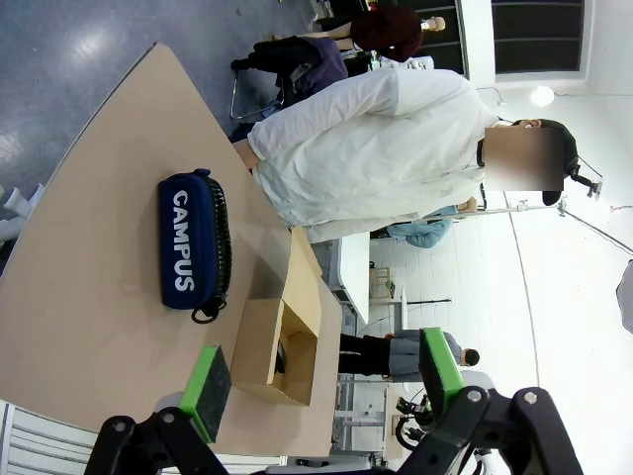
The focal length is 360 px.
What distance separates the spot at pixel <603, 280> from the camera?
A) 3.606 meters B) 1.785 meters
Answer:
A
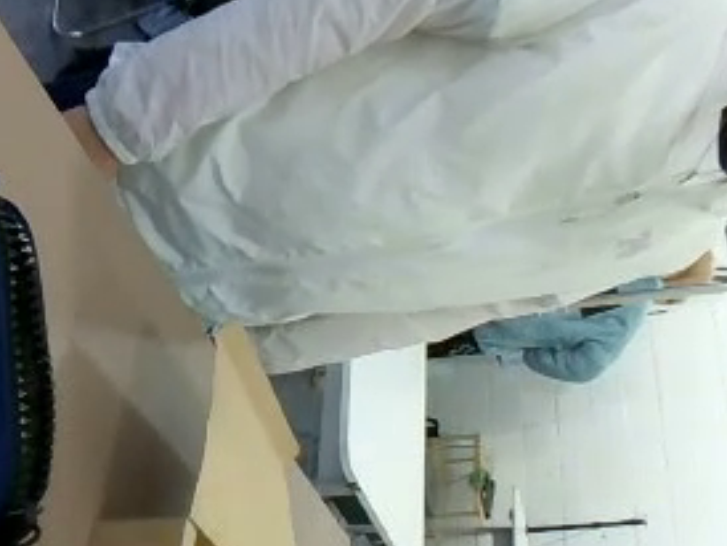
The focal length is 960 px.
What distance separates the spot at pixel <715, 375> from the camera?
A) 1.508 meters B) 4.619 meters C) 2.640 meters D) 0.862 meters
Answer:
B
